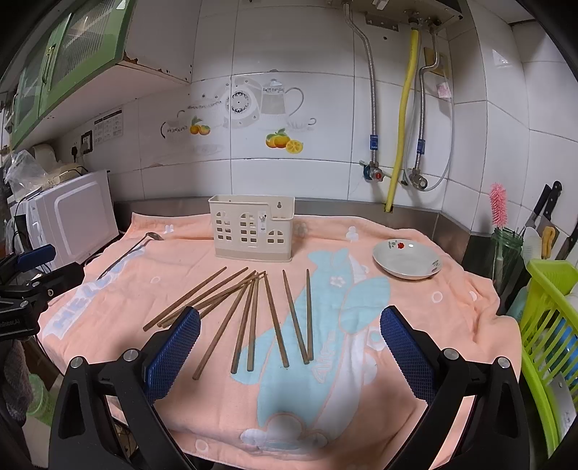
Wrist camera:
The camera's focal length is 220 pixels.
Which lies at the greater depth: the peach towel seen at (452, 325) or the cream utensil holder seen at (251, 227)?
the cream utensil holder
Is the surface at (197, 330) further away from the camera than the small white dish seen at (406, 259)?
no
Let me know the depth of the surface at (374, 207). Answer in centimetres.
58.4 cm
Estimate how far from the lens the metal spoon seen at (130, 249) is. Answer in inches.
20.0 in
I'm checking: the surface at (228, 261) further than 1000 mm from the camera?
no
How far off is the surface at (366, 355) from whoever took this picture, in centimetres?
28.4 cm
